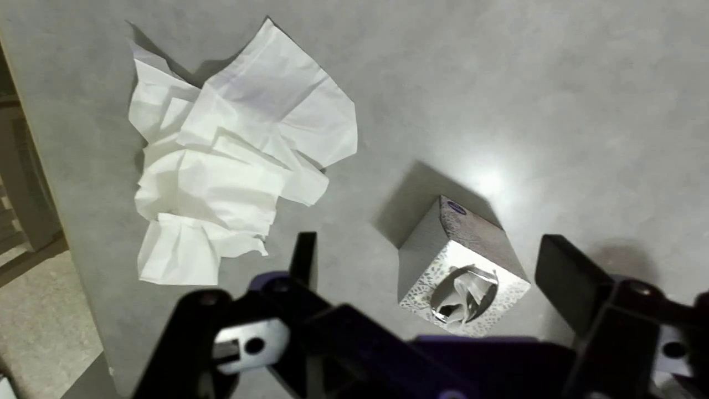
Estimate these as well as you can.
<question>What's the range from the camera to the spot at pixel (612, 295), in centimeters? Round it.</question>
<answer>Roughly 11 centimeters.</answer>
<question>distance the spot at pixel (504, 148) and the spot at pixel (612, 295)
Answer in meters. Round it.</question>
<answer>About 0.45 meters apart.</answer>
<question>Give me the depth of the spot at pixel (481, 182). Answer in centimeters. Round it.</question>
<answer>That's 56 centimeters.</answer>
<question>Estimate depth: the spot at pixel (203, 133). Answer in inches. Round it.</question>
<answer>Estimated at 21 inches.</answer>
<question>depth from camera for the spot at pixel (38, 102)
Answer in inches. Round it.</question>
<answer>Close to 24 inches.</answer>
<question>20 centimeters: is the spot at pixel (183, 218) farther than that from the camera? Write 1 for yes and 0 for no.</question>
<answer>1</answer>
